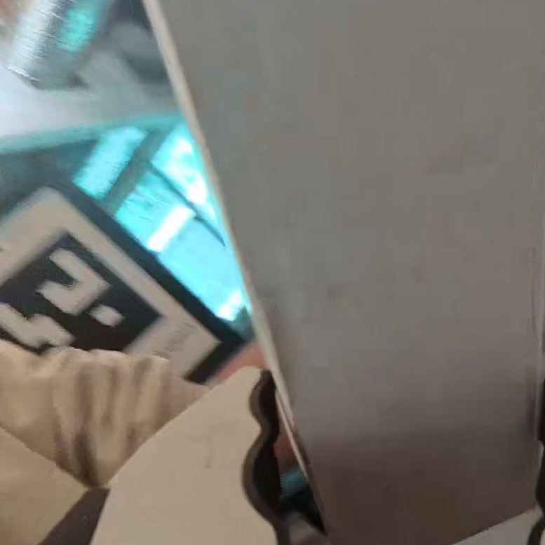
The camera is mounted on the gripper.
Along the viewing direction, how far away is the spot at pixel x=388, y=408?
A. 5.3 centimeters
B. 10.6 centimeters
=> B. 10.6 centimeters
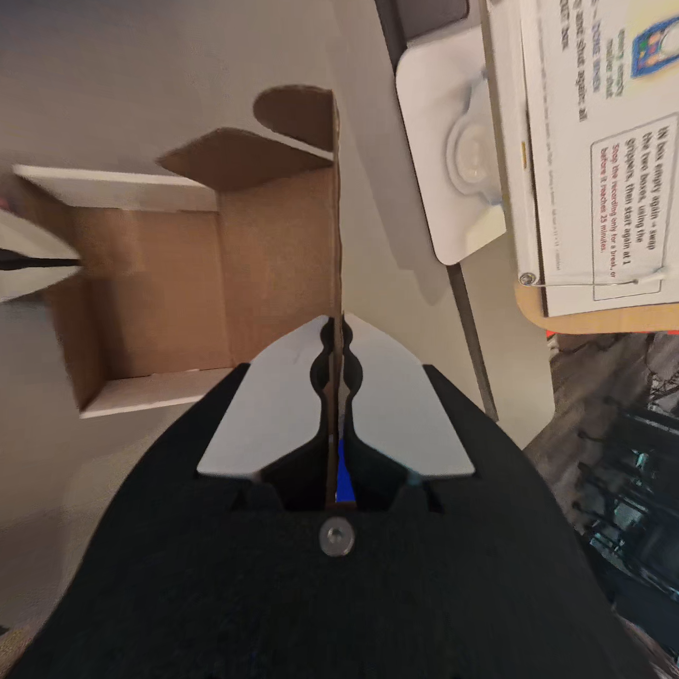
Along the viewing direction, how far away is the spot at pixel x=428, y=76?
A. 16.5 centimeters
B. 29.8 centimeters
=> B. 29.8 centimeters
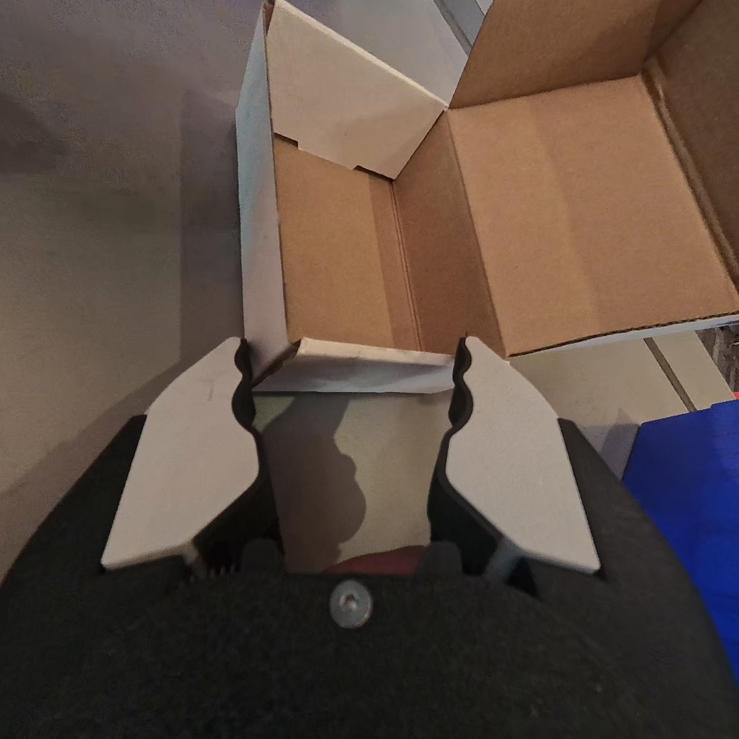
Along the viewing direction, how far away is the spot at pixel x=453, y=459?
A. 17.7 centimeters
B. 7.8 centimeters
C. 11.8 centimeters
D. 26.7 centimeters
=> B. 7.8 centimeters
